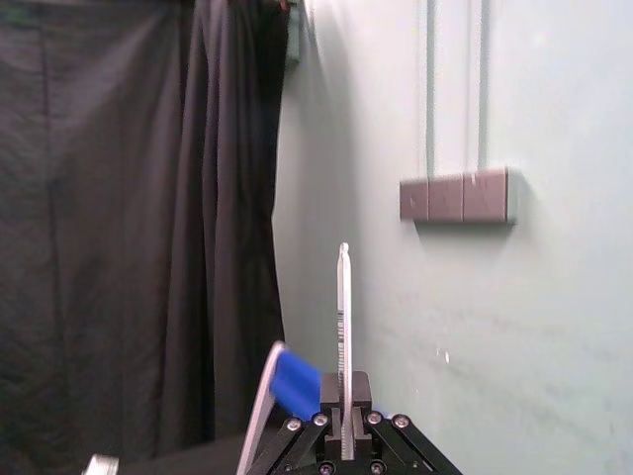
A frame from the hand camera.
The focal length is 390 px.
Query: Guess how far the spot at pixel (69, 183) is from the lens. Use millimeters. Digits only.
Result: 1159
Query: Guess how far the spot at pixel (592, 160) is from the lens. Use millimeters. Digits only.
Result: 574
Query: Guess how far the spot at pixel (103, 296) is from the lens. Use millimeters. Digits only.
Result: 1188
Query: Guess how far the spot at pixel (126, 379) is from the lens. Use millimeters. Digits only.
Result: 1171
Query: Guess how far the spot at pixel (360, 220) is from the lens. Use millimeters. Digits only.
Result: 1076
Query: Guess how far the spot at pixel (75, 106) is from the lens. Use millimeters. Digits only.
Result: 1153
